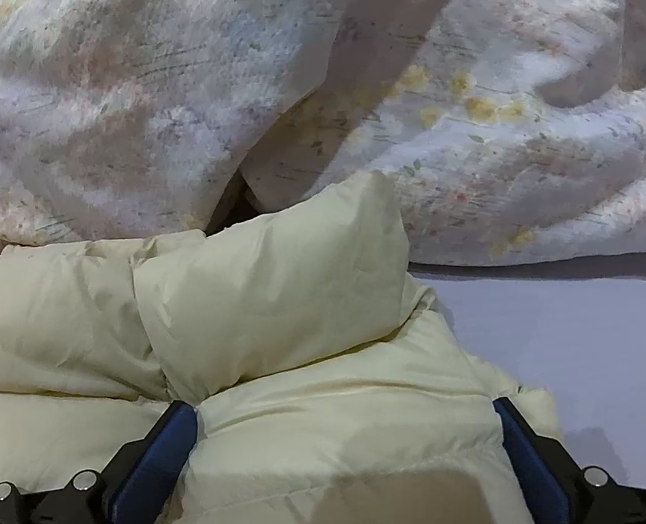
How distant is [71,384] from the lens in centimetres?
9.1

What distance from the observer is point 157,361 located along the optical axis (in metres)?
0.102

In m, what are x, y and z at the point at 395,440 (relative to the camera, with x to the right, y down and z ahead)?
(0.018, 0.044, 0.078)

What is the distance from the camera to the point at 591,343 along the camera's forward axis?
0.130 m

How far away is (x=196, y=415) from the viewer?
0.097m

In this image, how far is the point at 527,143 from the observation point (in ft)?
0.364

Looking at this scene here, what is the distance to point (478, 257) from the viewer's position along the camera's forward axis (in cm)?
14.8

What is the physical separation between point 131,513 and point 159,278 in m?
0.065

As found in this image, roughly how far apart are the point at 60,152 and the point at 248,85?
0.256 ft

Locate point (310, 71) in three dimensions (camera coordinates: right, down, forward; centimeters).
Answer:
(-0.5, -6.3, 10.4)

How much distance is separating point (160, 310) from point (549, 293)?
171 mm

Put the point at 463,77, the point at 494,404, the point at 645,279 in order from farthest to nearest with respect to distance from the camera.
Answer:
the point at 645,279 > the point at 463,77 > the point at 494,404

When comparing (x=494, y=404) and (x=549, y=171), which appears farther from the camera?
(x=549, y=171)

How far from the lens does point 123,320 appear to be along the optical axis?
0.100 metres

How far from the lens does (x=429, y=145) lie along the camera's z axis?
12.3 cm

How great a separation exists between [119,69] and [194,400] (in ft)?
0.390

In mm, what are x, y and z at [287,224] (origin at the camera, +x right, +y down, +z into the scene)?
(-9, -10, 93)

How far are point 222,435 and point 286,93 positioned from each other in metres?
0.107

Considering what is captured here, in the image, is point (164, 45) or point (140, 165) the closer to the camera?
point (164, 45)

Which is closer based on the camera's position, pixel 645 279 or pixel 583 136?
pixel 583 136

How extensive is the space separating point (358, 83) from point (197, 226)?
0.277ft

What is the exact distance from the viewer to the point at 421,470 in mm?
74

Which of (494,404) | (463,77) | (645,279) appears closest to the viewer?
(494,404)
